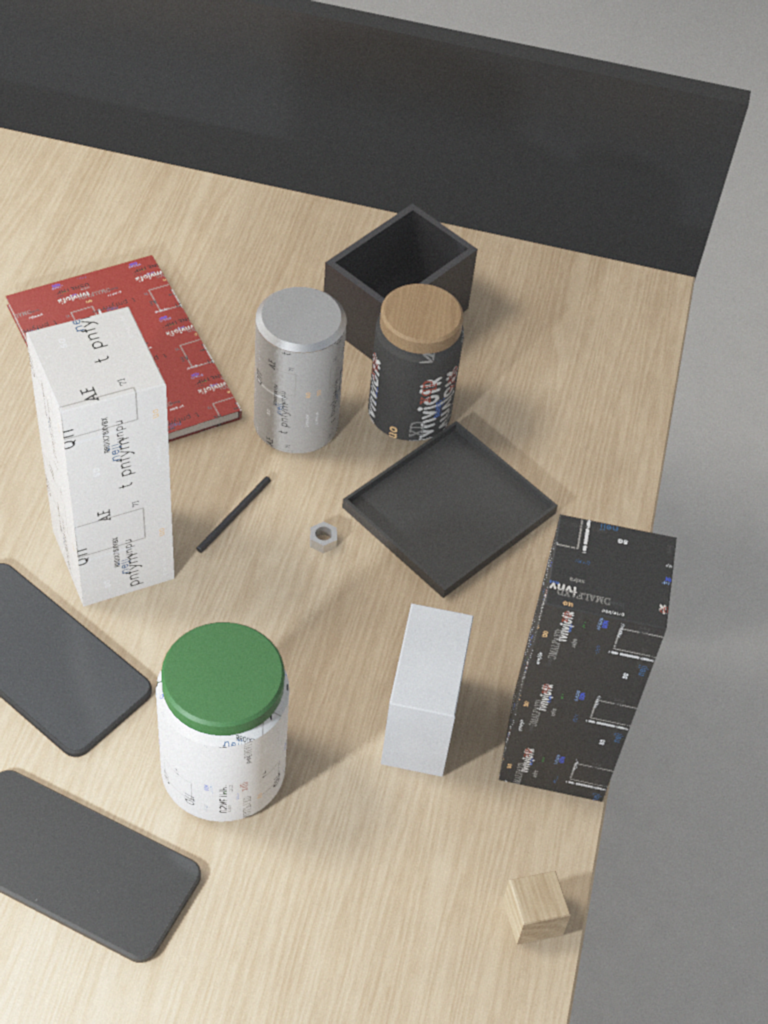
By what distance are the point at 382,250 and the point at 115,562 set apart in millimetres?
373

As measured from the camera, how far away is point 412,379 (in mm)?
1246

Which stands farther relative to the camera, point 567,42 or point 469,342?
point 567,42

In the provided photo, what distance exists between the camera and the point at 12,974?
3.362 ft

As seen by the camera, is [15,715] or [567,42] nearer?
[15,715]

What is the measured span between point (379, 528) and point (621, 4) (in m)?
1.927

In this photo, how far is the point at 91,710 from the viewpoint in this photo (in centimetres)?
113.2

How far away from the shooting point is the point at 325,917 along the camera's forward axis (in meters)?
1.062

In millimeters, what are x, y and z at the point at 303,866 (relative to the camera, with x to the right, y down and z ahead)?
(-52, 229, 1083)

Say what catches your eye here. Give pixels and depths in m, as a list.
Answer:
- jar (223,721): 1.002 m
- block (536,907): 1.044 m

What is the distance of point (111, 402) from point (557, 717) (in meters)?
0.342

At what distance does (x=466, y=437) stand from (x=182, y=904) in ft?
1.449

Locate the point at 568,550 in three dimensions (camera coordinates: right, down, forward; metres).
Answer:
(0.109, 0.023, 0.990)

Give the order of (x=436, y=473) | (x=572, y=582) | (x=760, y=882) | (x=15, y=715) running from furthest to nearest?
(x=760, y=882) → (x=436, y=473) → (x=15, y=715) → (x=572, y=582)

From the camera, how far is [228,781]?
1.050 meters

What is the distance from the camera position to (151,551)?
1.175m

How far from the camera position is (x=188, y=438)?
1294 mm

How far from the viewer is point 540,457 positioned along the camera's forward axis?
1.309m
